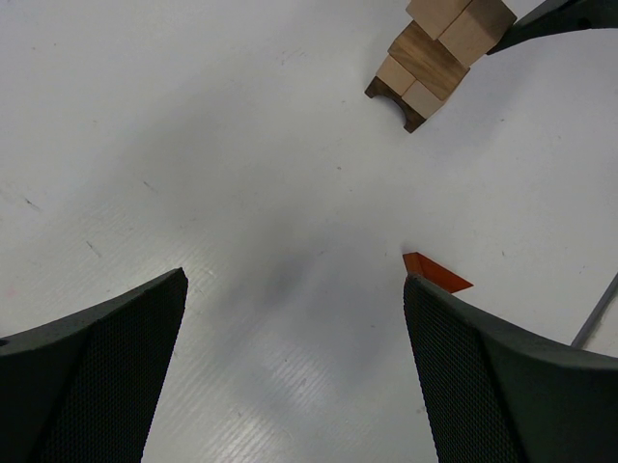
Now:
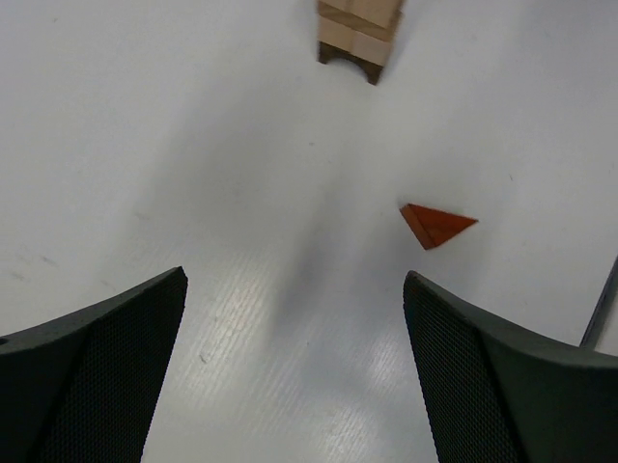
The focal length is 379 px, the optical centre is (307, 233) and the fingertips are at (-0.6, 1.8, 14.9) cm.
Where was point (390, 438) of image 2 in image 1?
out of view
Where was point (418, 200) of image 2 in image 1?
[422, 250]
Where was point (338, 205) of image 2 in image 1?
[347, 231]
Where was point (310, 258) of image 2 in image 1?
[294, 271]
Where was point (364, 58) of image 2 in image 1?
[412, 107]
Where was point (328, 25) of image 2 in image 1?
[393, 66]
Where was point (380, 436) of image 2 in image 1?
out of view
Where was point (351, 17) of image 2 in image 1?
[419, 68]
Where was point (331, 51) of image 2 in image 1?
[383, 89]
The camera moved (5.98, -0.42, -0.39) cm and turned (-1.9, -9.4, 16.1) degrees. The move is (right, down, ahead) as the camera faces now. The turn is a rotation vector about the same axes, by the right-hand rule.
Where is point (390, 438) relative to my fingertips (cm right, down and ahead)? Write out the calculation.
Same point in image 1: out of view, so can't triangulate
Depth ≈ 29.9 cm
Right of the camera = (x - centre x) × depth / focal length = (390 - 307) × 29.9 / 379 = 6.5 cm
Down from the camera = (y - centre y) × depth / focal length = (438 - 233) × 29.9 / 379 = 16.2 cm
From the fingertips = (right, down, depth) - fingertips = (6.5, 16.2, 29.9) - (-0.6, 1.8, 14.9) = (7.1, 14.4, 15.0) cm
If I closed now, would that point be between the fingertips? no
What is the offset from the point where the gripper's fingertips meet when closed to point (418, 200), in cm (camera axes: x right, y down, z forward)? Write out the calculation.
Same point in image 1: (422, 250)
Lens distortion: small
Corrected for the turn = (422, 250) rotated by (1.9, 9.4, -16.1) degrees = (492, 194)
Shift in x = 492 - 418 = 74 px
Pixels from centre = 492 - 307 = 185 px
Depth = (focal length × move right - pixels from centre × move ahead) / shift = (379 × 5.98 - 185 × (-0.39)) / 74 = (2266.42 - (-72.15)) / 74 = 2338.57 / 74 = 31.6 cm
Right of the camera = (x - centre x) × depth / focal length = (418 - 307) × 31.6 / 379 = 9.3 cm
Down from the camera = (y - centre y) × depth / focal length = (200 - 233) × 31.6 / 379 = -2.8 cm
From the fingertips = (right, down, depth) - fingertips = (9.3, -2.8, 31.6) - (-0.6, 1.8, 14.9) = (9.9, -4.6, 16.7) cm
If I closed now, would that point be between the fingertips? no
